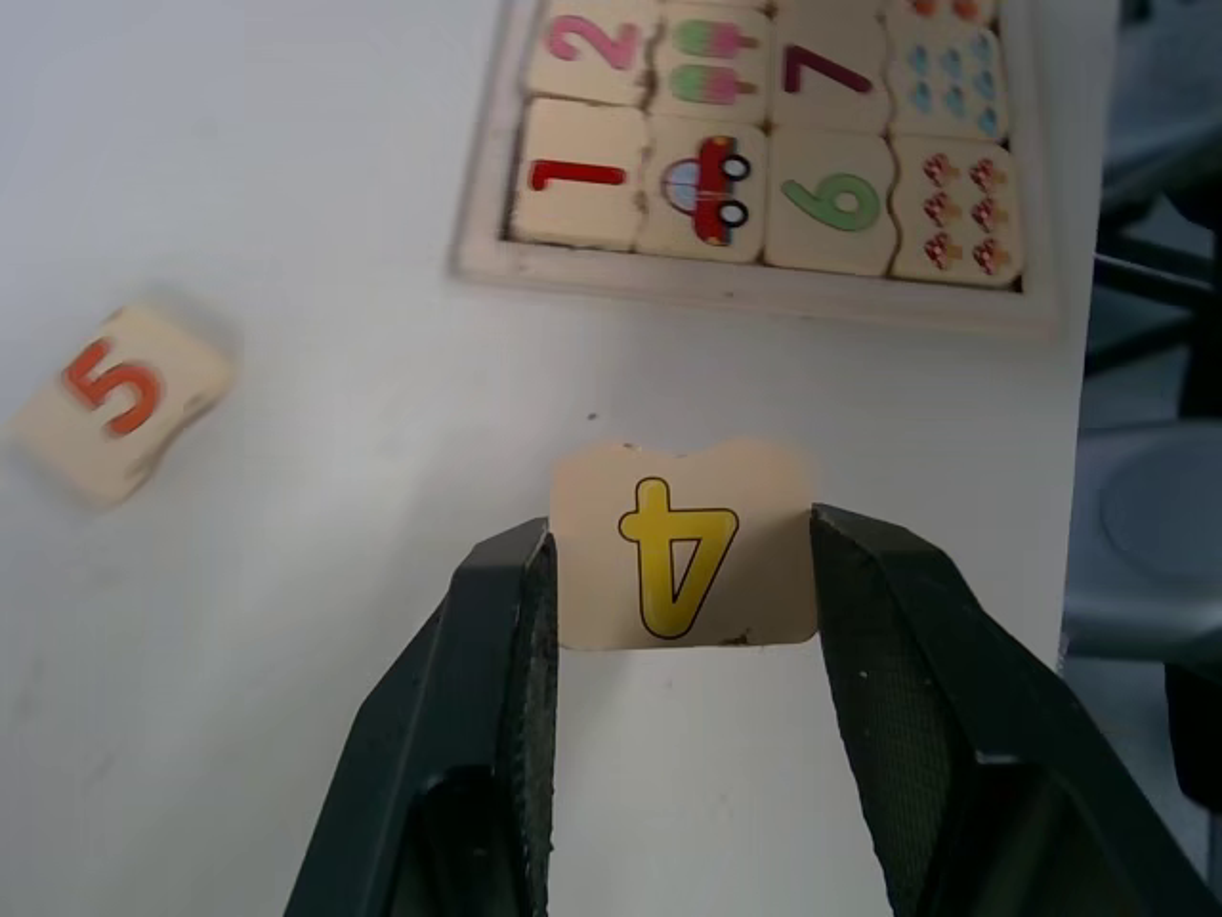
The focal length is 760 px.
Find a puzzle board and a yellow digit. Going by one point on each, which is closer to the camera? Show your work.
Puzzle board: at (808, 157), depth ≈ 16.8 cm
Yellow digit: at (673, 600), depth ≈ 9.7 cm
Depths: 9.7 < 16.8
Closer: yellow digit
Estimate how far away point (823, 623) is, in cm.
9.5
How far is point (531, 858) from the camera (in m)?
0.067
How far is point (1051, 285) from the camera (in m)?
0.163
